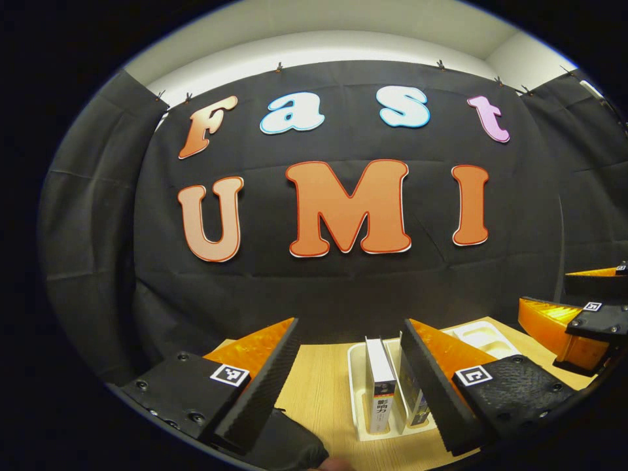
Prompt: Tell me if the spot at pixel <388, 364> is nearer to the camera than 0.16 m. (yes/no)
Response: No.

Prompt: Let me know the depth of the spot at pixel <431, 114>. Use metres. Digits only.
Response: 0.582

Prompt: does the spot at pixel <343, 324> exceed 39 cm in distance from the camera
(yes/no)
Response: Yes.

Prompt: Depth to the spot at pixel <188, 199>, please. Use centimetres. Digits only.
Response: 75.7

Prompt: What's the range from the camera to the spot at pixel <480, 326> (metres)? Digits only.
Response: 0.356

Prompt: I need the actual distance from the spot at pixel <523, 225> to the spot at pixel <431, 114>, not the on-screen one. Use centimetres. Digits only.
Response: 62.4

